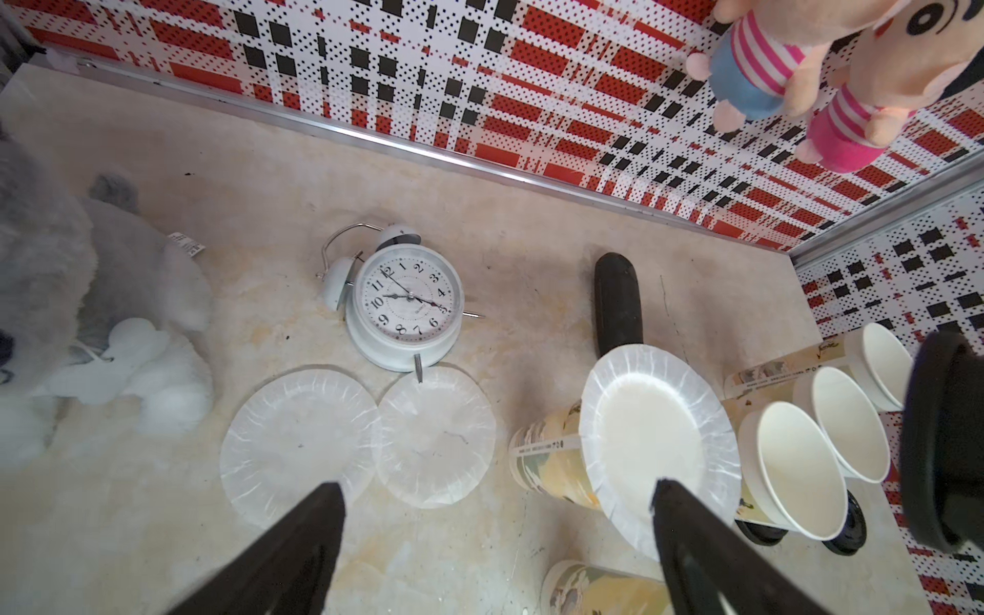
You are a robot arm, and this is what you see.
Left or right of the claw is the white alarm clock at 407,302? Left.
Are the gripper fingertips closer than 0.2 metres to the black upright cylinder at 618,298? No.
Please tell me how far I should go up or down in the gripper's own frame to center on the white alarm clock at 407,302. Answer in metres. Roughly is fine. 0.06 metres down.
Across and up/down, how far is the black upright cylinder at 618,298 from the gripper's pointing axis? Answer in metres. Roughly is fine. 0.15 metres to the right / 0.11 metres down.
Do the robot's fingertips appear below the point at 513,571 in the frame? No.
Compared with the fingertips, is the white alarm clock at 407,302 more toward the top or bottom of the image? Top.
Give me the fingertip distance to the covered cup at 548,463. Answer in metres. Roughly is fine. About 0.18 metres.
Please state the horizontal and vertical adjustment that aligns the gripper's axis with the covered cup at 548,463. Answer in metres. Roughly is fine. 0.04 metres to the right / 0.13 metres down.
